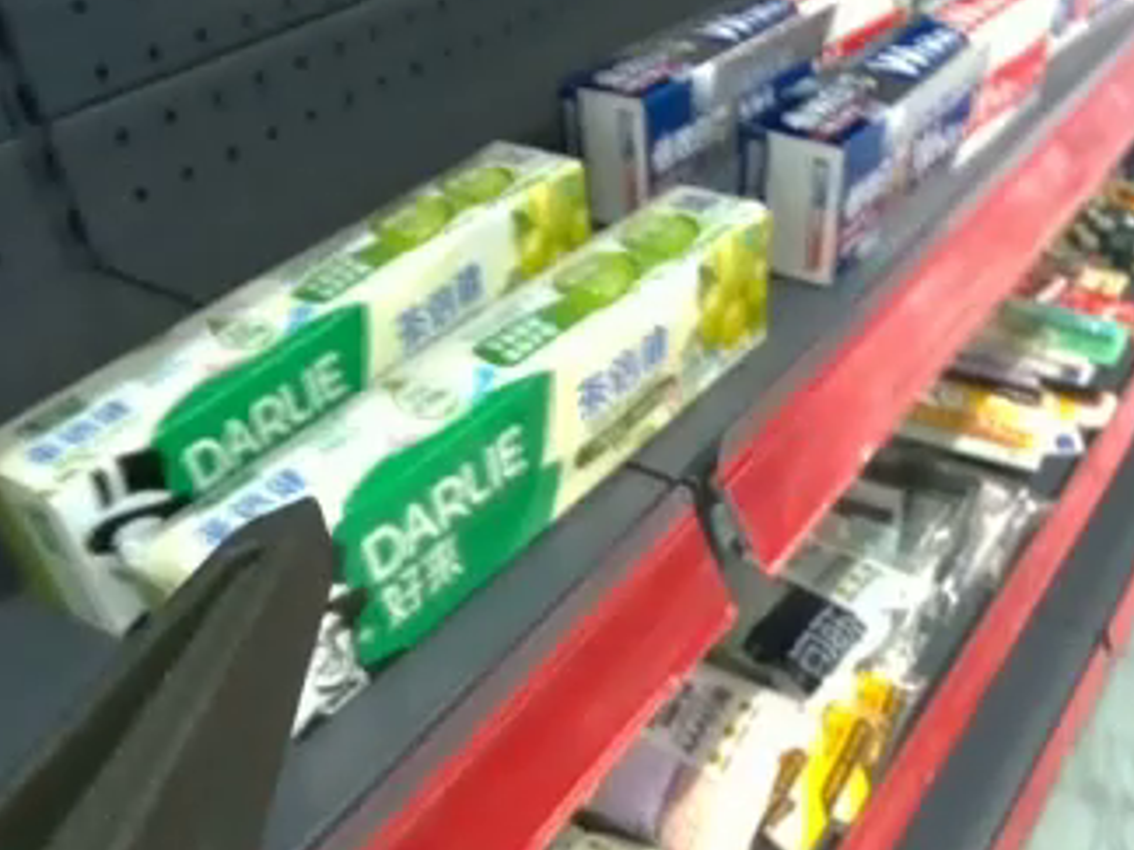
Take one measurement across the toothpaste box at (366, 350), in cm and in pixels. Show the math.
Real size ≈ 21.8 cm
Edge pixels: (16, 554), (585, 224)
Apparent size = sqrt((585 - 16)^2 + (554 - 224)^2) = 658 px
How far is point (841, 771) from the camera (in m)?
0.755
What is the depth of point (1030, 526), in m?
0.953
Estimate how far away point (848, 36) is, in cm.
54.6
